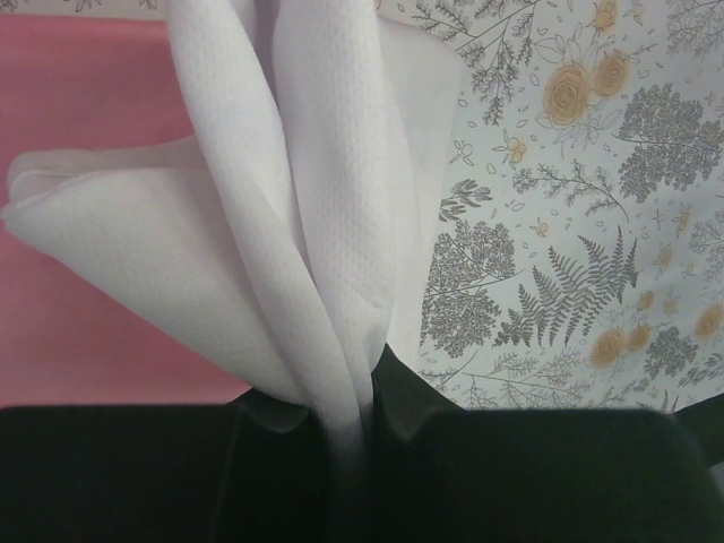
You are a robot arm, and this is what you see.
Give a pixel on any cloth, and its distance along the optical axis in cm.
(293, 227), 10 cm
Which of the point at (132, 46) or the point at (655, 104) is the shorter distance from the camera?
point at (132, 46)
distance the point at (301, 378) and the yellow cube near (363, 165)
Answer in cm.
not found
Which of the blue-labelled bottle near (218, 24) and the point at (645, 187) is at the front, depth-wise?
not in frame
